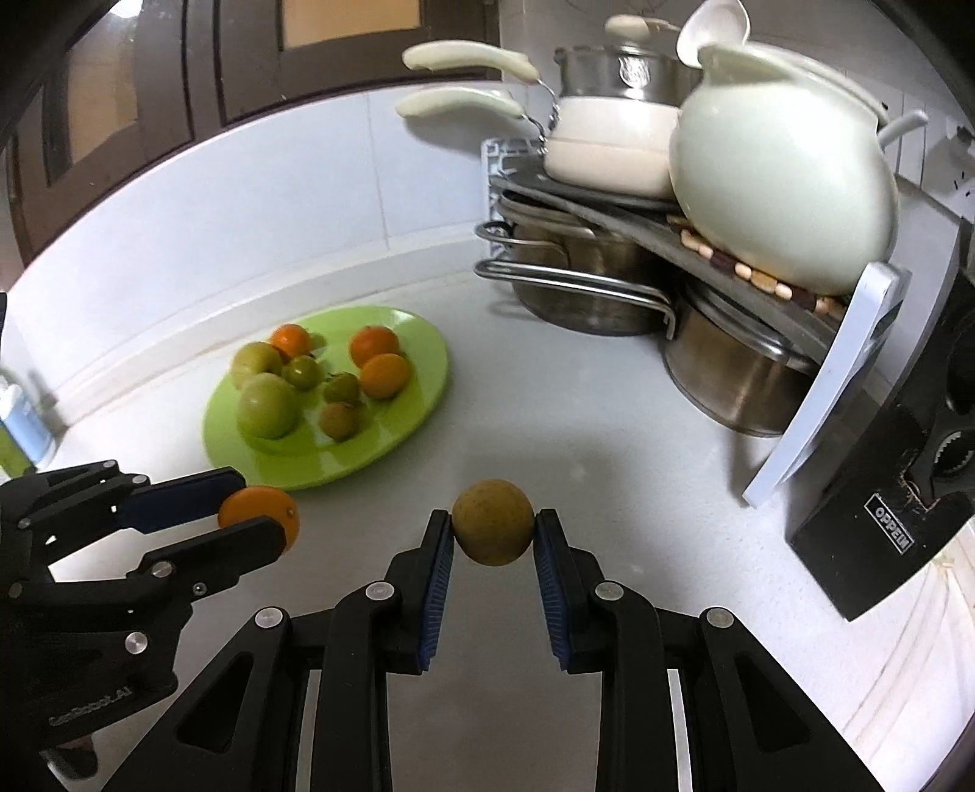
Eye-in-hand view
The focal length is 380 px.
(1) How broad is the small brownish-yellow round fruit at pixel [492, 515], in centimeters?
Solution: 2.5 centimeters
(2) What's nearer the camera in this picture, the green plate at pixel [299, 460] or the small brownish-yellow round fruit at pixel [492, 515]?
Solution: The small brownish-yellow round fruit
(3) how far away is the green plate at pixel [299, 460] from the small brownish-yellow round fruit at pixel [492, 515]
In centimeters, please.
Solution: 18.0 centimeters
